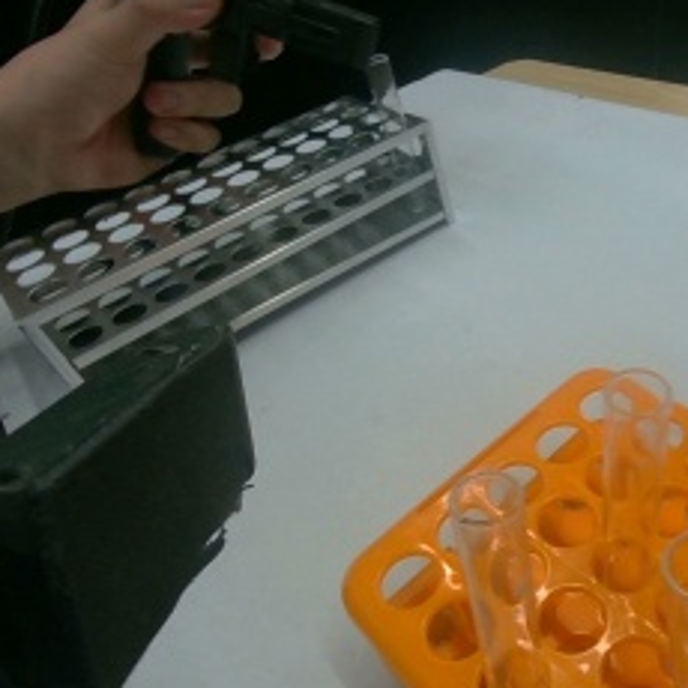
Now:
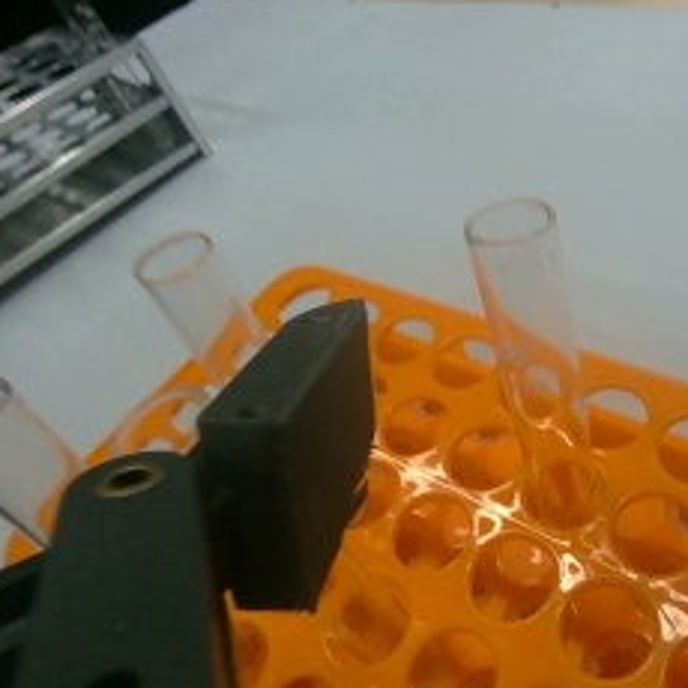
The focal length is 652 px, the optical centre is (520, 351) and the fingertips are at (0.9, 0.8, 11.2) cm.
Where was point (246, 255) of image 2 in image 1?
[492, 328]
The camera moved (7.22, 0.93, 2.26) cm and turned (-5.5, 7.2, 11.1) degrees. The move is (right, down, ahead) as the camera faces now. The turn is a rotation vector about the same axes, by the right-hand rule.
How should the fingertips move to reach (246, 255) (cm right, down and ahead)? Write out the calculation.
Match in image 1: (492, 328)
Lens distortion: small
Corrected for the turn = (492, 328) rotated by (5.5, -7.2, -11.1) degrees = (399, 278)
Parallax in x = 399 - 246 = 153 px
Pixels from centre = 399 - 520 = -121 px
Depth = (focal length × move right - pixels from centre × move ahead) / parallax = (652 × 7.22 - (-121) × 2.26) / 153 = (4707.44 - (-273.46)) / 153 = 4980.9 / 153 = 32.6 cm
Right of the camera = (x - centre x) × depth / focal length = (246 - 520) × 32.6 / 652 = -13.7 cm
Down from the camera = (y - centre y) × depth / focal length = (255 - 351) × 32.6 / 652 = -4.8 cm
Offset = (right, down, depth) - fingertips = (-13.7, -4.8, 32.6) - (0.9, 0.8, 11.2) = (-14.6, -5.6, 21.4) cm
Would the fingertips close on that exact spot? no
